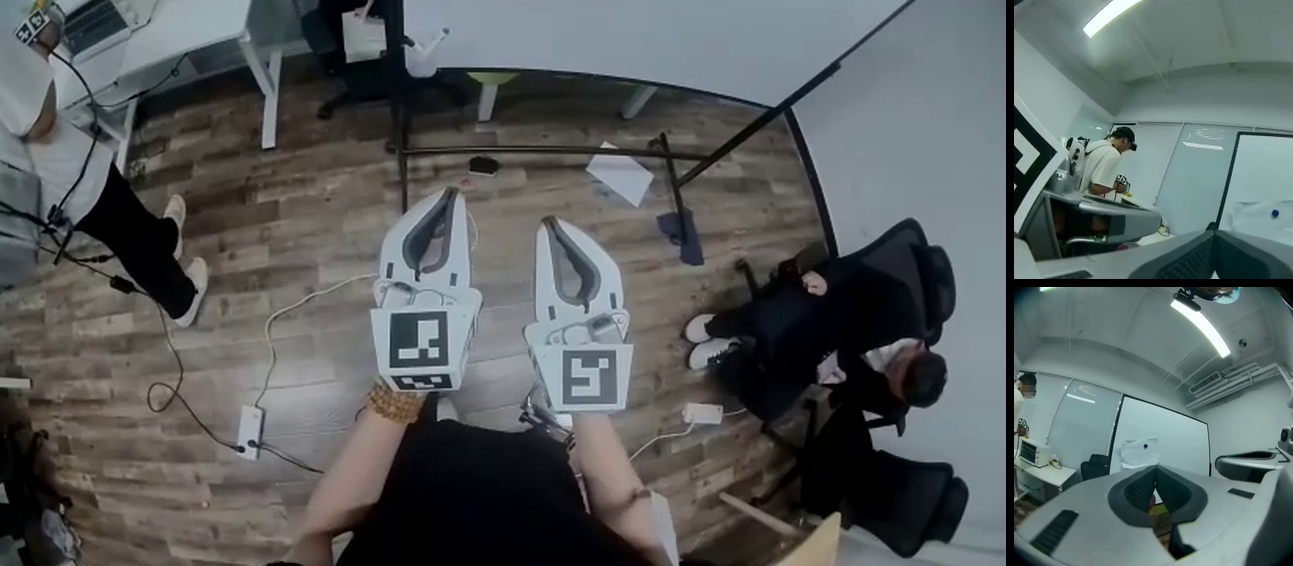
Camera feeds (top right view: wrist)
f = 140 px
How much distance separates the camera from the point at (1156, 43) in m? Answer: 2.33 m
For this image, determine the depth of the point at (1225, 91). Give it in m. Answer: 2.03 m
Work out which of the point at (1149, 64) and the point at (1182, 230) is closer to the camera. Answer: the point at (1182, 230)
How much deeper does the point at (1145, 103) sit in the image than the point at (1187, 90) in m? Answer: 0.62 m
